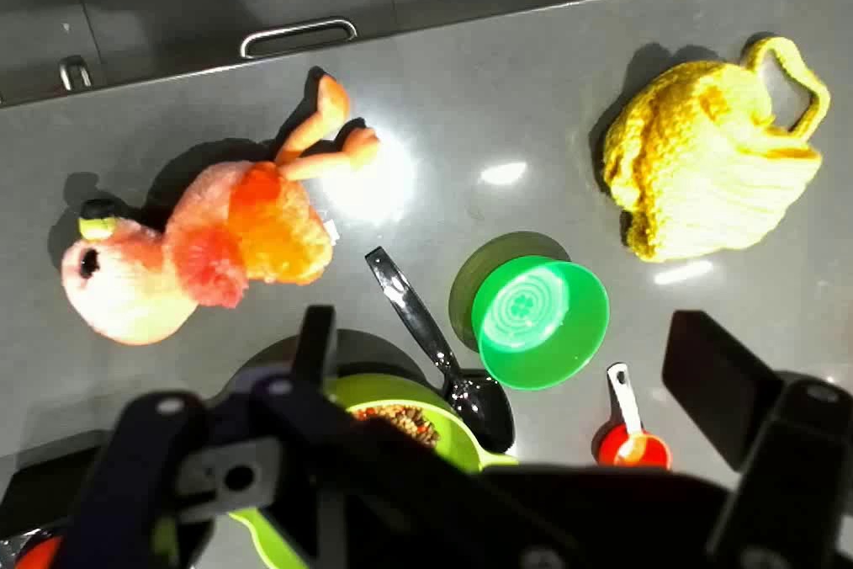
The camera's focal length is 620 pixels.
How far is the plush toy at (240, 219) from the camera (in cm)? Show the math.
Actual span ≈ 22.4 cm
Opposite edges: (76, 307), (378, 146)
Span in the image = √((378 − 76)² + (307 − 146)²) = 342 px
Depth = focal length × actual span ÷ span in the image = 620 × 22.4 ÷ 342 = 40.6 cm
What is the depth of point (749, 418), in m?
0.127
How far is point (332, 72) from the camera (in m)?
0.436
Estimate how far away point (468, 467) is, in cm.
53.6
